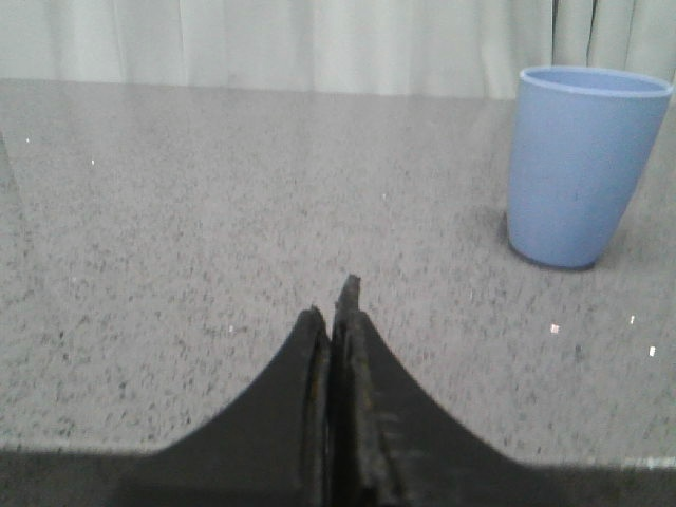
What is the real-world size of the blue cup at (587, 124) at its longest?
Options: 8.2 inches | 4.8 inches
4.8 inches
